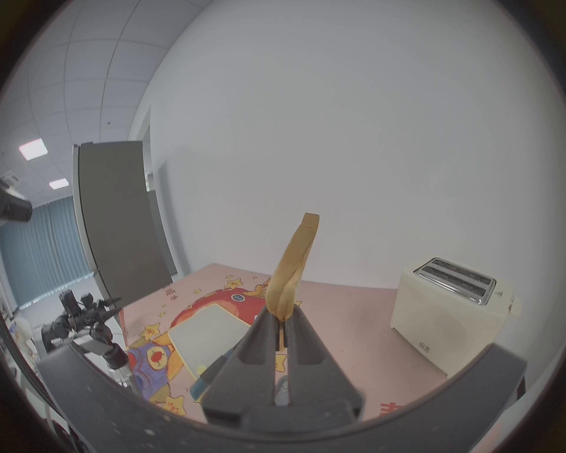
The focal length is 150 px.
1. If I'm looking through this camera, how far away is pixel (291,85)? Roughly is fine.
Roughly 40 centimeters
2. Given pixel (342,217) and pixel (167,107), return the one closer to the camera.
Pixel (342,217)
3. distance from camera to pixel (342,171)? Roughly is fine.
Roughly 41 centimeters
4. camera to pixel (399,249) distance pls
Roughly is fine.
Roughly 37 centimeters
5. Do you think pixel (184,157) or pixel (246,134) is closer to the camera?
Pixel (246,134)
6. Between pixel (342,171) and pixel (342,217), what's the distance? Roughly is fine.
Roughly 13 centimeters
